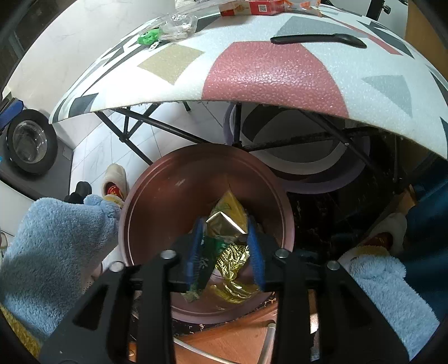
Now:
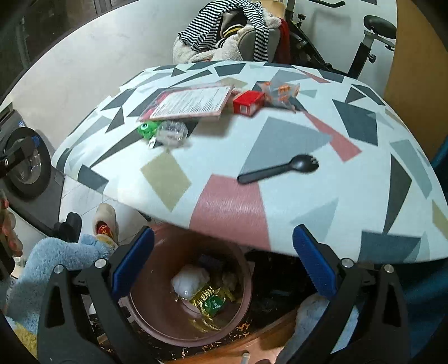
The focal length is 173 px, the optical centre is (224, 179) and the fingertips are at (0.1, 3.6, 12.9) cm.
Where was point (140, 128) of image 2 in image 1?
[140, 37]
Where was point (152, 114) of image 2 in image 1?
[155, 26]
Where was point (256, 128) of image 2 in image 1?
[281, 19]
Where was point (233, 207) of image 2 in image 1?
[270, 62]
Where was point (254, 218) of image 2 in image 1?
[307, 68]
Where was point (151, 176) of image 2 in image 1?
[151, 65]
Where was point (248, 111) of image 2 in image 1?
[268, 10]
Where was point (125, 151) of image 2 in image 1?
[122, 64]
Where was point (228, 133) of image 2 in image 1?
[248, 22]
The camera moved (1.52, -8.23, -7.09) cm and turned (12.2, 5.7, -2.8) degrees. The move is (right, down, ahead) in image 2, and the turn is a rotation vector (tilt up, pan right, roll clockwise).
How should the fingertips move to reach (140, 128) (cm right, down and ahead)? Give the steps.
Same point in image 1: (140, 37)
Lens distortion: too large to triangulate
Depth by eye ≈ 25.4 cm
Right of the camera ≈ -14.0 cm
Down from the camera ≈ -8.4 cm
From the fingertips = (right, down, depth) − fingertips = (-14.0, -8.4, 25.4) − (0.1, 3.6, 12.9) = (-14.1, -12.0, 12.5) cm
Between the fingers? no
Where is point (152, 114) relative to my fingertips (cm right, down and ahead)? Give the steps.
Same point in image 1: (155, 26)
Lens distortion: too large to triangulate
Depth by eye ≈ 27.0 cm
Right of the camera ≈ -12.6 cm
Down from the camera ≈ -11.5 cm
From the fingertips = (right, down, depth) − fingertips = (-12.6, -11.5, 27.0) − (0.1, 3.6, 12.9) = (-12.7, -15.1, 14.1) cm
Between the fingers? no
